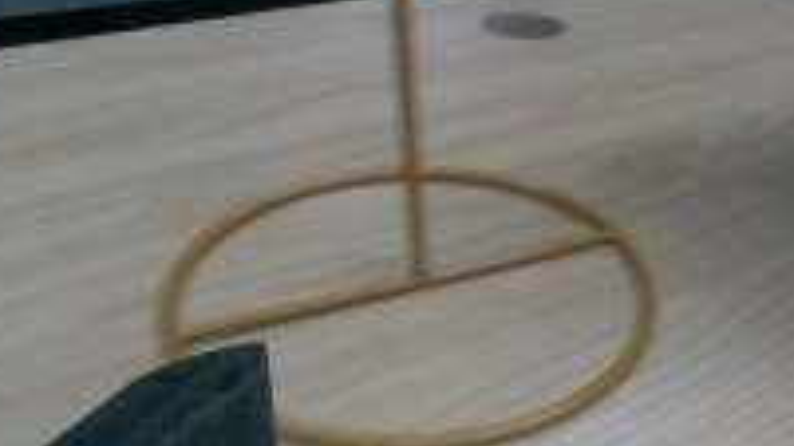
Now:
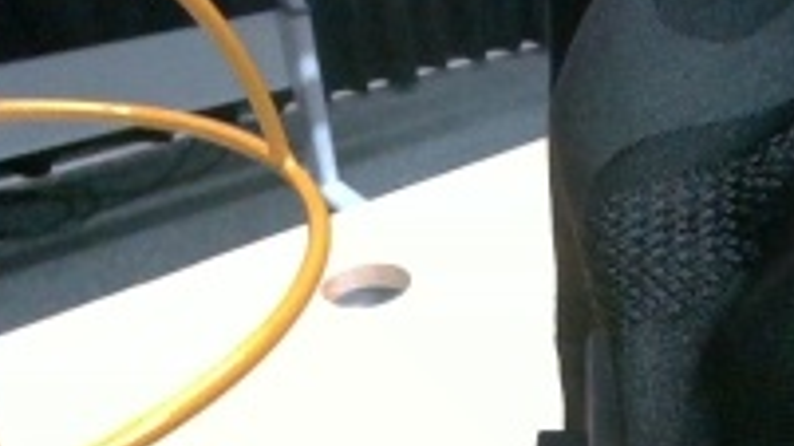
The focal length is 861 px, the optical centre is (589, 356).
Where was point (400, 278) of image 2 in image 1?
[553, 24]
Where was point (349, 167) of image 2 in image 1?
hidden
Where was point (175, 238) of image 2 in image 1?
hidden
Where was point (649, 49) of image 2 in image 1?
out of view
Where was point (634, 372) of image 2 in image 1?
out of view
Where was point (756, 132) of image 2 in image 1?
out of view
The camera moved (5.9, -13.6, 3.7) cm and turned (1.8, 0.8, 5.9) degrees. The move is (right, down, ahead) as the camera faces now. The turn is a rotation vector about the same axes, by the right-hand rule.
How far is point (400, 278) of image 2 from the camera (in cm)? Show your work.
Match in image 1: (553, 24)
Lens distortion: small
With the camera's turn undone = (553, 24) rotated by (-1.8, -0.8, -5.9) degrees = (509, 60)
Shift in y = 60 - 278 = -218 px
Pixels from centre = 60 - 356 = -296 px
Depth = (focal length * move down - pixels from centre * move ahead) / shift = (861 * (-13.6) - (-296) * 3.7) / (-218) = (-11709.6 - (-1095.2)) / (-218) = -10614.4 / (-218) = 48.7 cm
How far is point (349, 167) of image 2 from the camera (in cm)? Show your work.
Match in image 1: hidden, so can't triangulate
Estimated depth: about 201.5 cm
